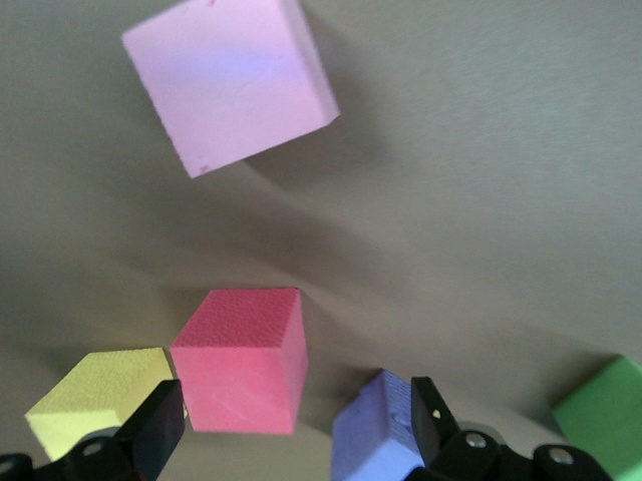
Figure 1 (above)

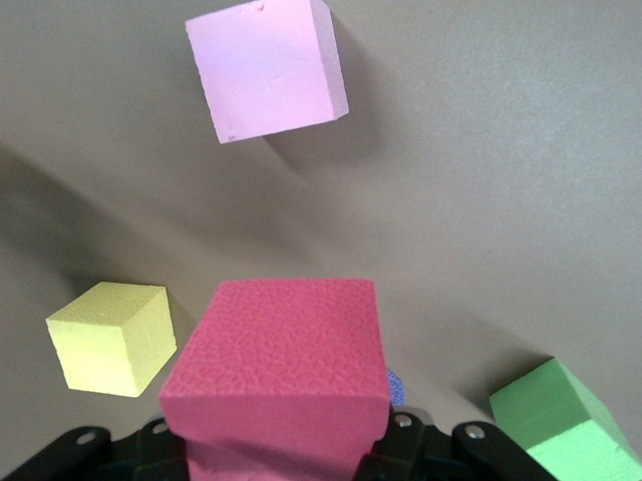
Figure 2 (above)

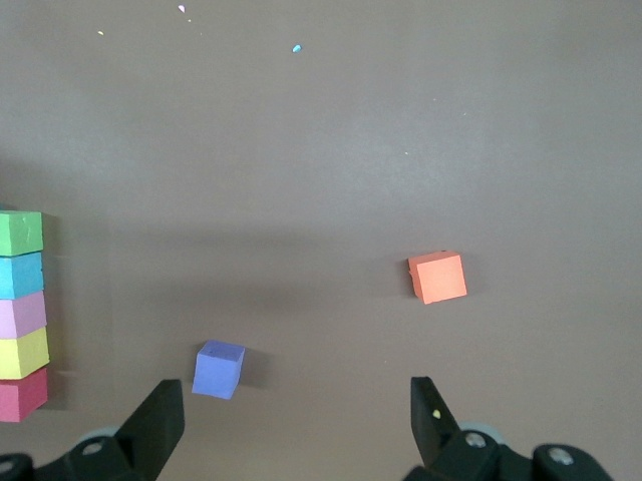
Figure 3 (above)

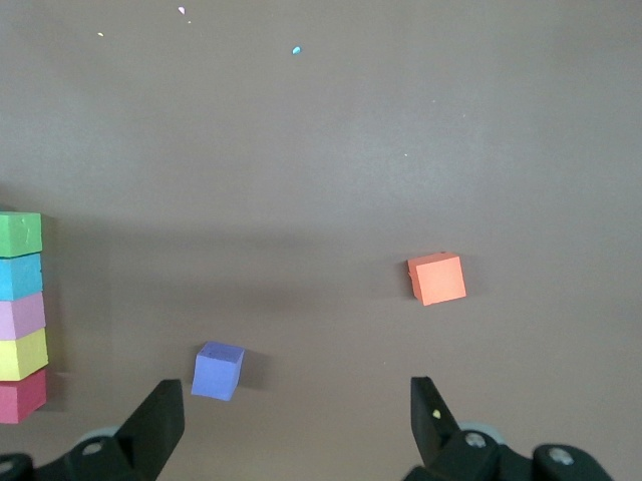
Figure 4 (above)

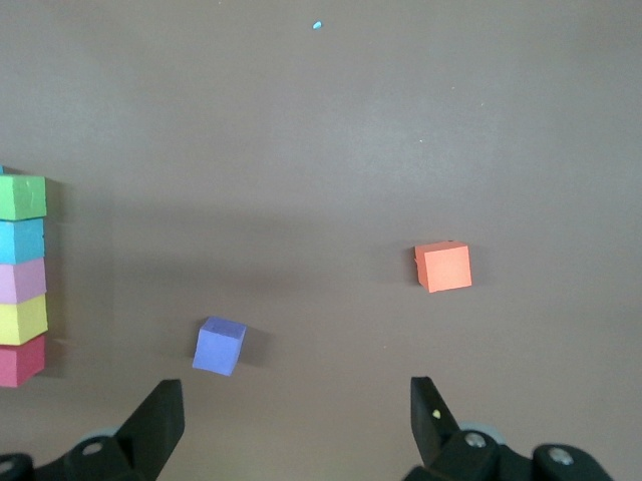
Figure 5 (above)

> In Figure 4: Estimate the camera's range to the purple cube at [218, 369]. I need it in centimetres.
approximately 56.6 cm
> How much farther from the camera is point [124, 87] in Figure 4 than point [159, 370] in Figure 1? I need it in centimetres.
30.5 cm
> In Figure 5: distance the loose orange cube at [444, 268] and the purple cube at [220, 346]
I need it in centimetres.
approximately 34.3 cm
